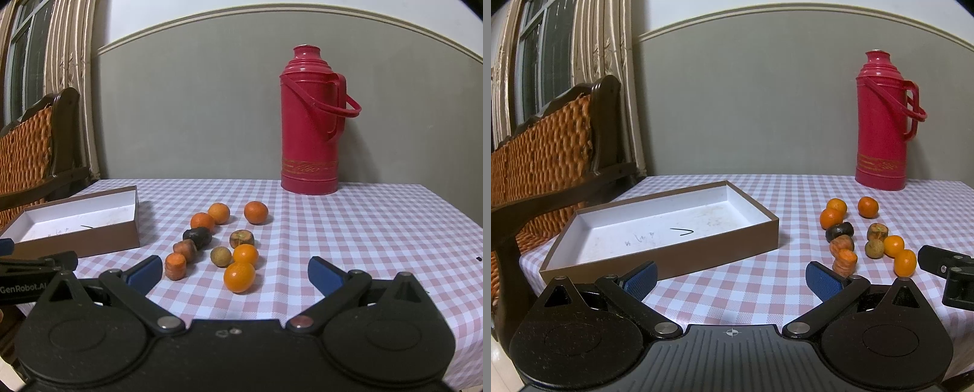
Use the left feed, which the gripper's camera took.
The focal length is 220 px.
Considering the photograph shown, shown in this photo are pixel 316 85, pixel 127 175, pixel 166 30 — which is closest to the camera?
pixel 316 85

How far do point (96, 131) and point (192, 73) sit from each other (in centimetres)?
47.1

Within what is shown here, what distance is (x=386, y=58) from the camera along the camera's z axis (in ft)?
1.49

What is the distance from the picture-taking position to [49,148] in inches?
23.81

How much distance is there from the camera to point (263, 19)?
0.50 meters

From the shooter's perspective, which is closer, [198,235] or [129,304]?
[129,304]

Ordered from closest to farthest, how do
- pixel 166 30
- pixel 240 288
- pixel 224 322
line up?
1. pixel 224 322
2. pixel 240 288
3. pixel 166 30

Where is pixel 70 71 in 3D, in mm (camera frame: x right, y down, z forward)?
(-692, -557, 620)

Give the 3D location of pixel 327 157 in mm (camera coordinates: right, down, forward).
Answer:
(212, -110, 485)

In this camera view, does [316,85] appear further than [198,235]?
Yes

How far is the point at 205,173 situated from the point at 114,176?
0.40 metres

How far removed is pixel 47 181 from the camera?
0.55m

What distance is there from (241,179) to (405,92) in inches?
23.62

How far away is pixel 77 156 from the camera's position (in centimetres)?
72.5

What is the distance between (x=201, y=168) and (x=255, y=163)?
6.89 inches

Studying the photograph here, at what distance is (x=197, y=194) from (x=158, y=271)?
0.45m

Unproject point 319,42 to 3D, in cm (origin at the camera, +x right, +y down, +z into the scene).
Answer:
(24.4, -47.3, 49.6)

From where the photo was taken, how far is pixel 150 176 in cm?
77.0

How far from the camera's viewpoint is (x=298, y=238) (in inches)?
13.22

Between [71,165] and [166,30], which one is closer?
[166,30]

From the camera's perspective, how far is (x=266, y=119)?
617mm

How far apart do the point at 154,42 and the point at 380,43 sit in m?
0.74

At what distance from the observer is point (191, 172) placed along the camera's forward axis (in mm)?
729
